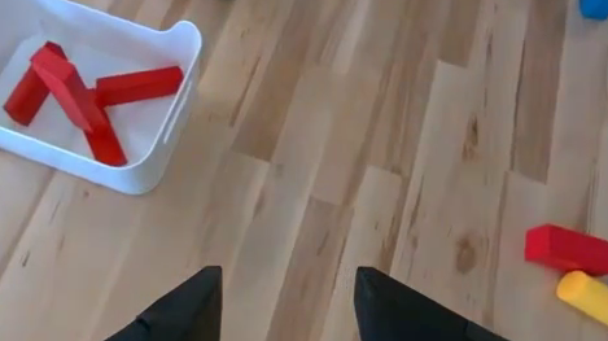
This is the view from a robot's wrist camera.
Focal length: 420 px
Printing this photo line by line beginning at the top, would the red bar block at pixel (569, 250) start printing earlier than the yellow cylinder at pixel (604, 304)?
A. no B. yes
B
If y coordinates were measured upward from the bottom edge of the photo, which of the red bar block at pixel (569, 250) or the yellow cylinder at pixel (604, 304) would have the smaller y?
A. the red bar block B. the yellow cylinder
B
